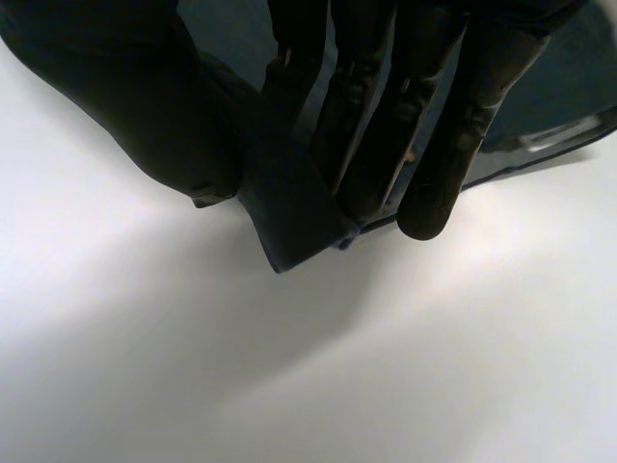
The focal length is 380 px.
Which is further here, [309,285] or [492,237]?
[492,237]

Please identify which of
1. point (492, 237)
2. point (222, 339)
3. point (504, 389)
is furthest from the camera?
point (492, 237)

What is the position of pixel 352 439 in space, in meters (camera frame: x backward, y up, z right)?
(-0.151, -0.084, 0.019)

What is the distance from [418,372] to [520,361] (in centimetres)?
6.8

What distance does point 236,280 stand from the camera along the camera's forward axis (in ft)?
0.548

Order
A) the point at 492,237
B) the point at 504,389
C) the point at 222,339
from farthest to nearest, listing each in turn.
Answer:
the point at 492,237 > the point at 504,389 > the point at 222,339

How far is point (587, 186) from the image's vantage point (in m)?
0.328

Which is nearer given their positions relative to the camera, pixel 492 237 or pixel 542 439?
pixel 542 439

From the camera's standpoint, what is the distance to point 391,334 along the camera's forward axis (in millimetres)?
182

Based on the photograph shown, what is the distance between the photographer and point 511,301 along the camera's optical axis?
0.733 feet

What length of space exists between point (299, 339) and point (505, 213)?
18.3cm

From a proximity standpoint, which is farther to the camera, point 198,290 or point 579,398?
point 579,398

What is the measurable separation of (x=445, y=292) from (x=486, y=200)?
0.299 feet

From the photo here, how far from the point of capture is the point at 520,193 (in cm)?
28.3

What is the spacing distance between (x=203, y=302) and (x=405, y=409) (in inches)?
3.90

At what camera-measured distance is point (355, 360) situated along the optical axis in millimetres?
168

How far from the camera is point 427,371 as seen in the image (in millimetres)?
179

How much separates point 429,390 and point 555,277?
13.9cm

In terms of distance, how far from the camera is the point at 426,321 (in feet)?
0.633

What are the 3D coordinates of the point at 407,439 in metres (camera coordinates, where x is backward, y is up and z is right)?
(-0.159, -0.089, 0.043)

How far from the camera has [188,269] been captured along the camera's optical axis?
0.162m

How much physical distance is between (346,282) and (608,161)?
1.125ft

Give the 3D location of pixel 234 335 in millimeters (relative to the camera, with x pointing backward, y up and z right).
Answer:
(-156, -44, -29)
